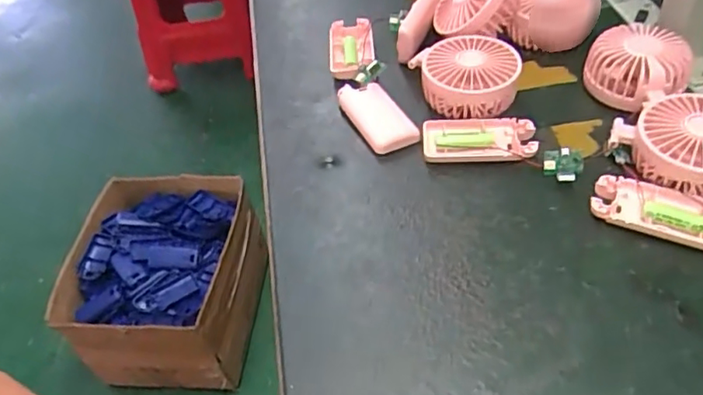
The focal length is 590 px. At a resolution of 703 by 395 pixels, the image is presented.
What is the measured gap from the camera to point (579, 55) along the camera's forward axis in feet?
1.89

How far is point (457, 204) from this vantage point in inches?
18.12

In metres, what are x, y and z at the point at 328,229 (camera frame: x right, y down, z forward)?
(-0.018, 0.025, 0.457)

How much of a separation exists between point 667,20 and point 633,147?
0.17 m

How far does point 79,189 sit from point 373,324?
168.4 centimetres

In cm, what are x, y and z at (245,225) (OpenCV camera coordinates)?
(-20.4, 5.4, 113.6)

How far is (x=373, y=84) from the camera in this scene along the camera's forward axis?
1.805ft

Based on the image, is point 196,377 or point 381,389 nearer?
point 381,389

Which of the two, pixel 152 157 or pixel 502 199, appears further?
pixel 152 157

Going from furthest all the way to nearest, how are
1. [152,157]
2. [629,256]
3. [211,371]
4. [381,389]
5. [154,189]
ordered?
[152,157] > [154,189] > [211,371] > [629,256] > [381,389]

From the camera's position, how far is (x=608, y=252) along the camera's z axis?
42.4cm

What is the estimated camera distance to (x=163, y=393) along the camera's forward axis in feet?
3.81

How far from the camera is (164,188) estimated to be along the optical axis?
122.2 cm

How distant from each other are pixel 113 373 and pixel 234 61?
0.95m

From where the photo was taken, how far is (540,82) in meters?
0.57

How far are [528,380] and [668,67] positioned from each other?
31.8cm

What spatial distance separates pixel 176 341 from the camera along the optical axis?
98.7cm

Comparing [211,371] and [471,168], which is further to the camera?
[211,371]

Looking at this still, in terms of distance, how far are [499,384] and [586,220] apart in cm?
15.3

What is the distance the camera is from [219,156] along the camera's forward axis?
159.1 centimetres

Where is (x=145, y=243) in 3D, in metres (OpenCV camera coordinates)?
(-0.384, 0.086, 1.103)

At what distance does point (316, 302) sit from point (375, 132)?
177mm

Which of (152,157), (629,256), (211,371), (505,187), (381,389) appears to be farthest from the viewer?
(152,157)
